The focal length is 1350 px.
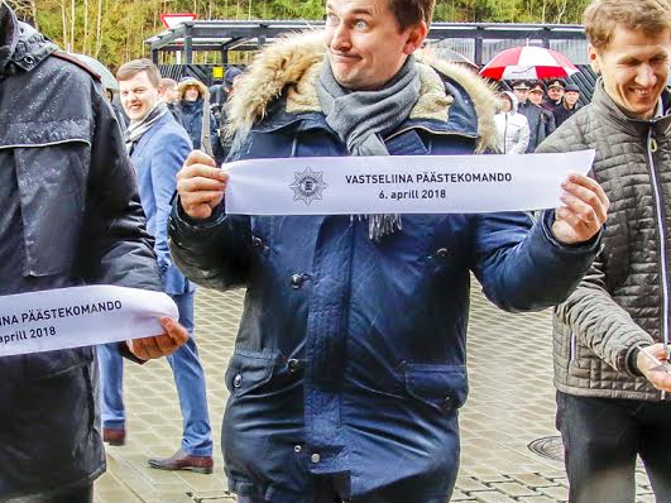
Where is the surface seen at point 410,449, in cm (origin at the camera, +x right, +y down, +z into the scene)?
(19, 50, 337)

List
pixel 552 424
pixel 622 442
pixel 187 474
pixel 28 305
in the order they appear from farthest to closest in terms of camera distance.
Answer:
pixel 552 424, pixel 187 474, pixel 622 442, pixel 28 305

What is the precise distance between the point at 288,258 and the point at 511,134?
12.6 m

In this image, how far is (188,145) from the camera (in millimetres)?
7283

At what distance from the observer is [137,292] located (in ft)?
10.4

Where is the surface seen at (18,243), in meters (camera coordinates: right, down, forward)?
(-0.74, -0.02, 3.15)

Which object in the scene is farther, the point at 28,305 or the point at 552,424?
the point at 552,424

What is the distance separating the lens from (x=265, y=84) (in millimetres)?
3487

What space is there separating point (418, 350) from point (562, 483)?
3.96 metres

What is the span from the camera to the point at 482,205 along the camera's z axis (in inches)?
129

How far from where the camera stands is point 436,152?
11.1ft

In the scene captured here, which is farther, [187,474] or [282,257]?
[187,474]

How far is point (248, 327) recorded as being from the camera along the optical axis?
3514mm

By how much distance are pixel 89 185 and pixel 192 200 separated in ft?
0.92

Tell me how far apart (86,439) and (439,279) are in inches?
38.0

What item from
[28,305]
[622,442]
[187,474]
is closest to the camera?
[28,305]

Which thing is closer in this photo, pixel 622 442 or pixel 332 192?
pixel 332 192

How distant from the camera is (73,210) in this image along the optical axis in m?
3.25

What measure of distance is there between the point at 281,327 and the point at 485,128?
736 mm

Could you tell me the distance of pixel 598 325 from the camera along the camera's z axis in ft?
12.0

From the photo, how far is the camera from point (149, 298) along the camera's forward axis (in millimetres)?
3178

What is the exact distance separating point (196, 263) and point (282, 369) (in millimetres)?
347

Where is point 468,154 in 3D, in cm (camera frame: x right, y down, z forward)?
(32, -23, 330)
